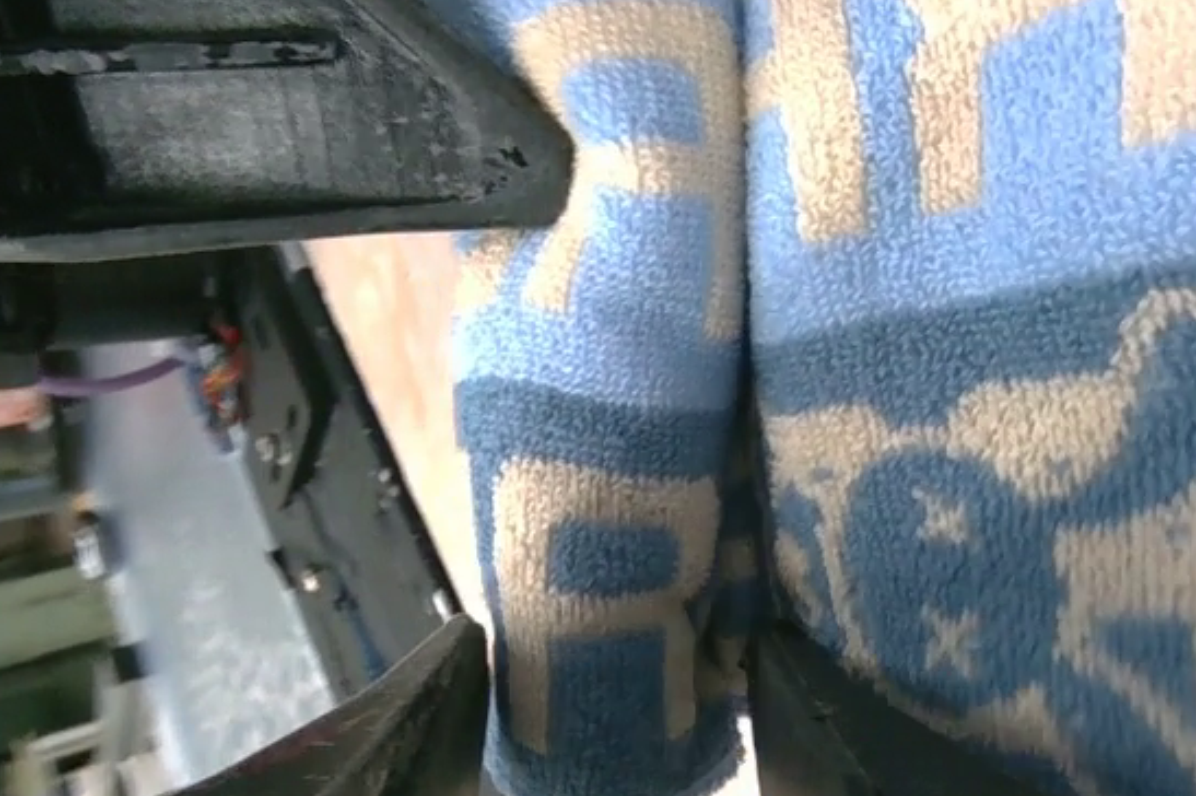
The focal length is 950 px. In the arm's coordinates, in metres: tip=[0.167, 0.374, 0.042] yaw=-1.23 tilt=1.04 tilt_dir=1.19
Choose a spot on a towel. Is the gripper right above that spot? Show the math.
Towel: pixel (1039, 298)
Where the gripper would land: (625, 633)
Gap right in the image ≈ 0.056 m
Gap up in the image ≈ 0.054 m
Image right, in the arm's axes = (cos(yaw), sin(yaw)) = (cos(-1.23), sin(-1.23)) = (0.334, -0.942)
Image up, in the arm's axes = (-sin(yaw), cos(yaw)) = (0.942, 0.334)
Move = gap right × image right + gap up × image up = 0.056 × (0.334, -0.942) + 0.054 × (0.942, 0.334) = (0.070, -0.035) m
Target = tip + move = (0.167, 0.374) + (0.070, -0.035) = (0.237, 0.339) m
Distance to move = √(0.070² + (-0.035)²) = 0.078 m
Lined up (within 0.02 m)? 0.078 ≥ 0.02, so no
